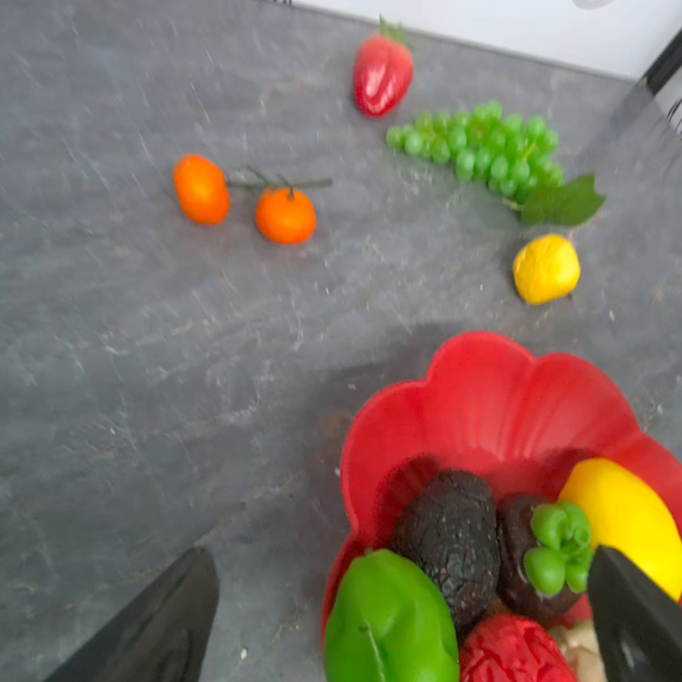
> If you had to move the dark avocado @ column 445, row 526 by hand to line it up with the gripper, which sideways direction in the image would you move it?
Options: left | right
left
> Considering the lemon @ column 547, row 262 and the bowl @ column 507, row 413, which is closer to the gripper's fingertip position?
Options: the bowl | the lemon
the bowl
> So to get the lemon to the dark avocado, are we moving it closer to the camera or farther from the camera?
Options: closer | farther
closer
